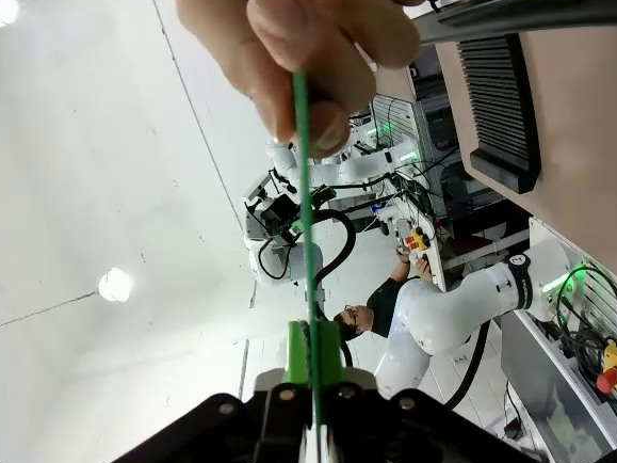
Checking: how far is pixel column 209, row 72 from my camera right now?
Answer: Maybe 410.9 centimetres.
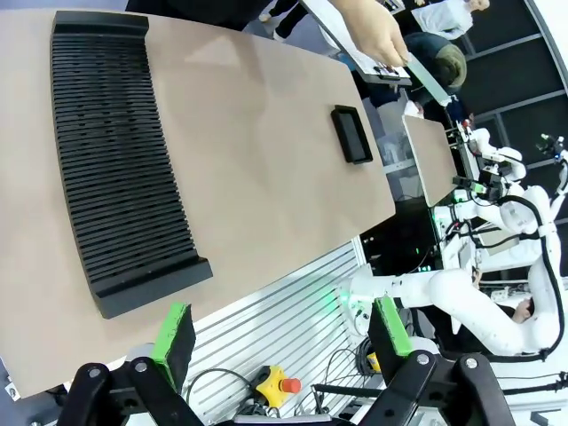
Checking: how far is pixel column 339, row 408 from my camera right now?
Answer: Maybe 94.5 centimetres.
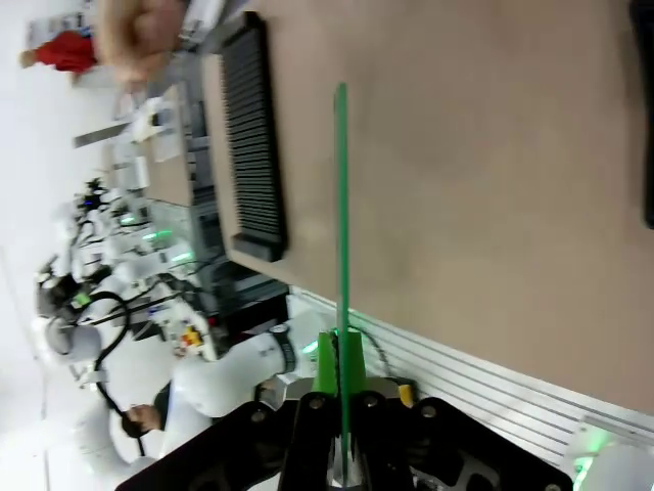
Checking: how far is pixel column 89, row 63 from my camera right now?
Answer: Maybe 219.4 centimetres.
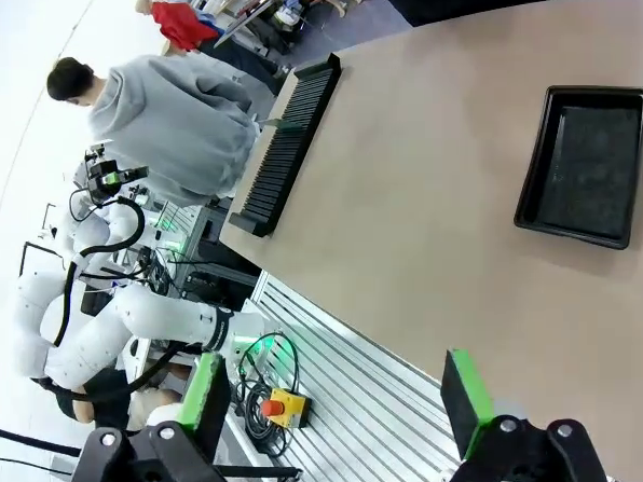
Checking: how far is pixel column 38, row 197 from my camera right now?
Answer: Maybe 370.1 centimetres.
